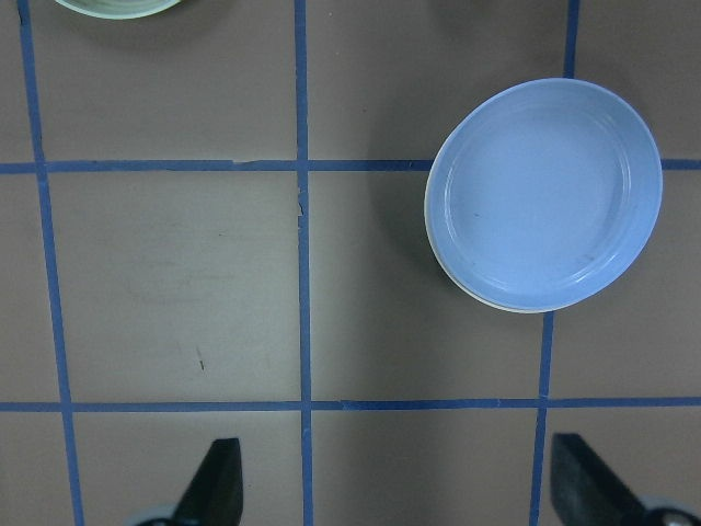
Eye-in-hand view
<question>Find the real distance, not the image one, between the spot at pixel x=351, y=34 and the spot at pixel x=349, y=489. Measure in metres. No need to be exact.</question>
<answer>0.45</answer>
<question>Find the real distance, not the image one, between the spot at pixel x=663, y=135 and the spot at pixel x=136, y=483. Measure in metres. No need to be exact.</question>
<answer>0.63</answer>
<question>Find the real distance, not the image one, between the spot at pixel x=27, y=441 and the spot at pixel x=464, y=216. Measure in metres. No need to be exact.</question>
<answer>0.49</answer>
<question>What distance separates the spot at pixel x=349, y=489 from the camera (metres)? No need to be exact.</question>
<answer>0.53</answer>
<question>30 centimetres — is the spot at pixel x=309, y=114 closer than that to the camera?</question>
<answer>no</answer>
